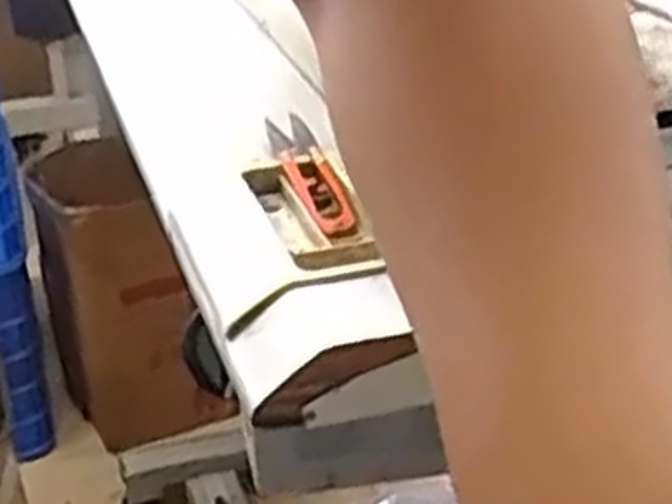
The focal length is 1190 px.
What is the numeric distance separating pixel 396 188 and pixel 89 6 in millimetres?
735

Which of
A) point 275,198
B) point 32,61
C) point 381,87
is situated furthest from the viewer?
point 32,61

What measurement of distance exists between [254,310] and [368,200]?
0.234 metres

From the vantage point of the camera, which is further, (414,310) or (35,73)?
(35,73)

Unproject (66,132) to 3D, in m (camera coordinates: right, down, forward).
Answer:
(-0.501, -0.221, 2.195)

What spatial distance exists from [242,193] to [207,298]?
0.233 ft

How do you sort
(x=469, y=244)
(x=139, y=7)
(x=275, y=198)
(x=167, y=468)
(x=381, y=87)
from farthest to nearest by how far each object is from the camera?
(x=167, y=468), (x=139, y=7), (x=275, y=198), (x=381, y=87), (x=469, y=244)

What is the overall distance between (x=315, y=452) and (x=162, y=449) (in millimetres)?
774

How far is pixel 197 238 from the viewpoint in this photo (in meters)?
0.628

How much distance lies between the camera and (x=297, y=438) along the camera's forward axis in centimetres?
66.8

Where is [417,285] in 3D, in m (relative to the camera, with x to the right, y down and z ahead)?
(0.021, 0.009, 0.301)

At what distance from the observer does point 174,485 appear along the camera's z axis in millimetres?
1471

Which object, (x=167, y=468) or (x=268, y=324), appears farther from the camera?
(x=167, y=468)

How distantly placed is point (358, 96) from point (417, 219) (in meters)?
0.043

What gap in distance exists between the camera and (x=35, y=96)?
2207mm

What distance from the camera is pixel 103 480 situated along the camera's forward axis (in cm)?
150.7

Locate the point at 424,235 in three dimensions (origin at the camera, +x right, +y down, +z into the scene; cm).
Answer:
(2.2, -0.4, 30.0)

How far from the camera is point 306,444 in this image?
0.668 meters

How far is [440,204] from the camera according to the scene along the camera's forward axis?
29.5 centimetres

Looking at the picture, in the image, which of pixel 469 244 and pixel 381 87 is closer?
pixel 469 244

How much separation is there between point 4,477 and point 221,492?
1.001ft

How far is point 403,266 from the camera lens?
30.7 centimetres

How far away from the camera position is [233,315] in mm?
559
